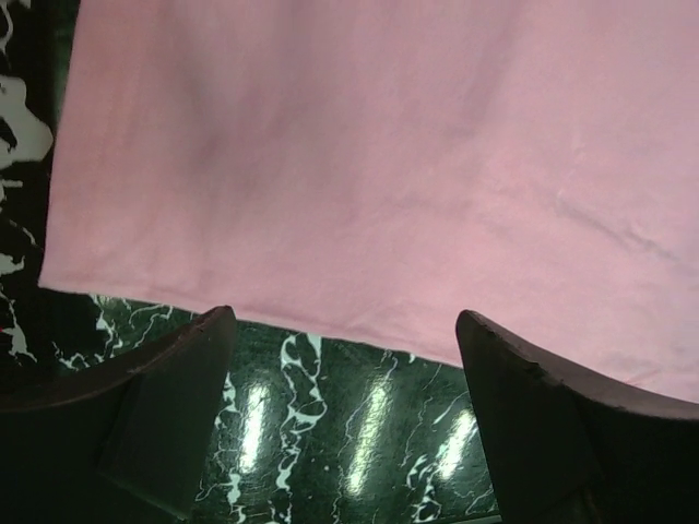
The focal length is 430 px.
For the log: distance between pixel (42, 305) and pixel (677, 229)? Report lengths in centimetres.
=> Pixel (42, 305) and pixel (677, 229) sit about 39.0 cm from each other.
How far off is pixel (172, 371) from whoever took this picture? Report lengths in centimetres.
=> In camera coordinates, pixel (172, 371) has a depth of 9.7 cm.
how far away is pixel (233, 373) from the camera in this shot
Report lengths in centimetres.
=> The estimated depth of pixel (233, 373) from the camera is 24.1 cm.
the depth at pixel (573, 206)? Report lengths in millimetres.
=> Pixel (573, 206) appears at a camera distance of 262 mm.
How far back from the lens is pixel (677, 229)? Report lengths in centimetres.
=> Pixel (677, 229) sits 29.8 cm from the camera.
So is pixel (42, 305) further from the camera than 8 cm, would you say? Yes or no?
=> yes
